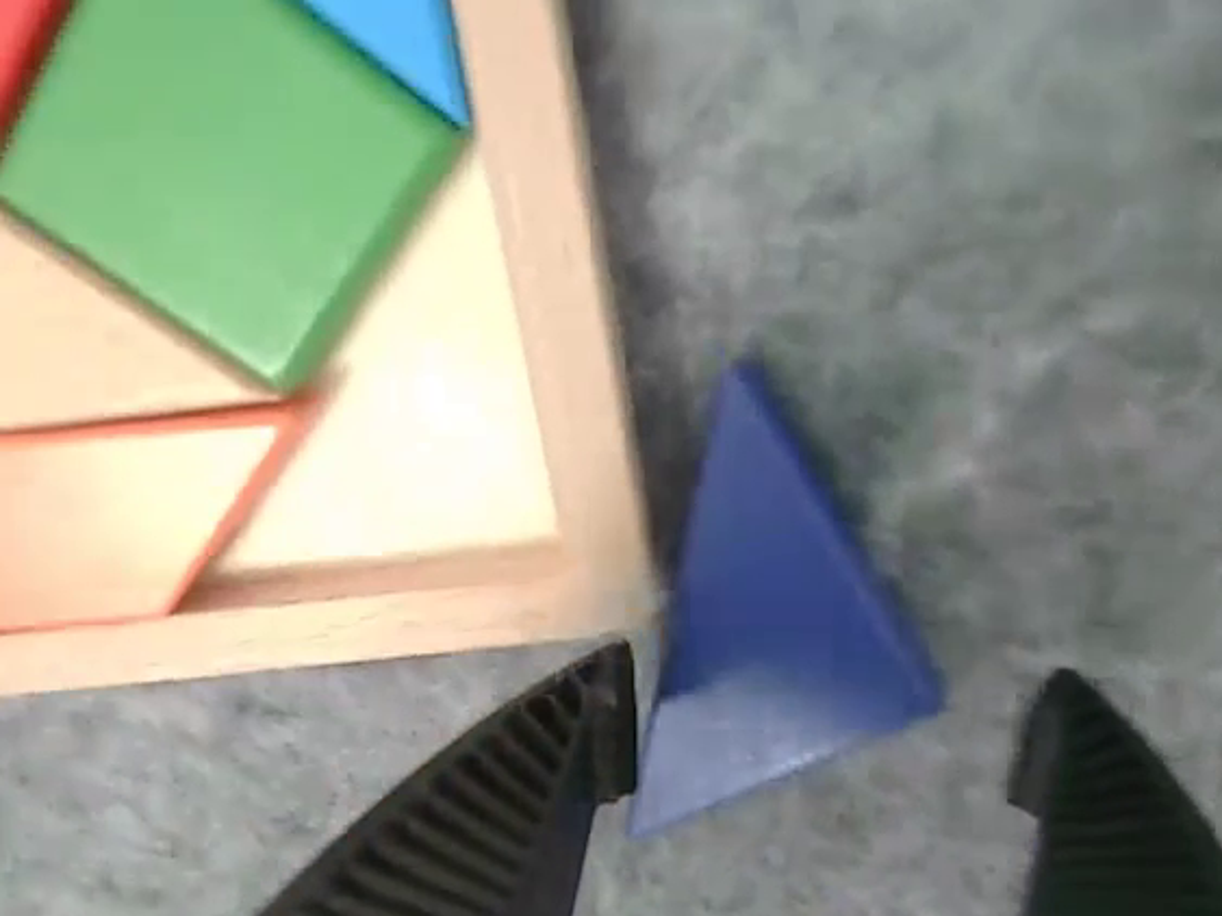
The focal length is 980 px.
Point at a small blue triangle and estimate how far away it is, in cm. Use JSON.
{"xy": [797, 663], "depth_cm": 13.1}
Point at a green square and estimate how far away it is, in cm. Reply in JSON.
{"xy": [213, 150], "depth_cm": 10.9}
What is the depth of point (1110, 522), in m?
0.127
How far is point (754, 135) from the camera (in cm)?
10.8
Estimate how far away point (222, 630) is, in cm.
13.4
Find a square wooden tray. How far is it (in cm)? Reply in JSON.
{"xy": [456, 509], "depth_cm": 13.2}
